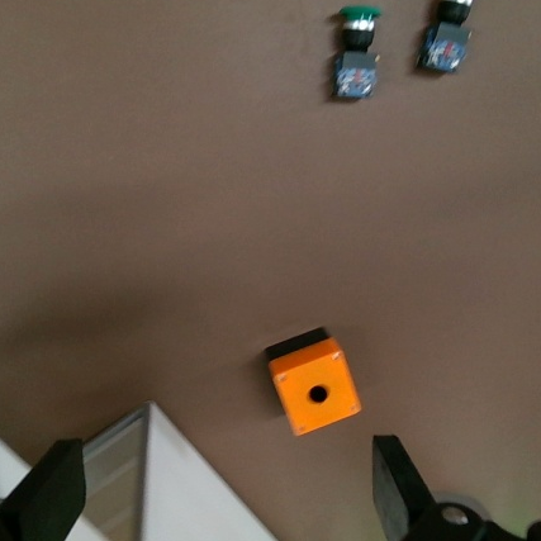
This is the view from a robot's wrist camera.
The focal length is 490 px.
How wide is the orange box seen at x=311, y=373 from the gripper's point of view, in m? 0.075
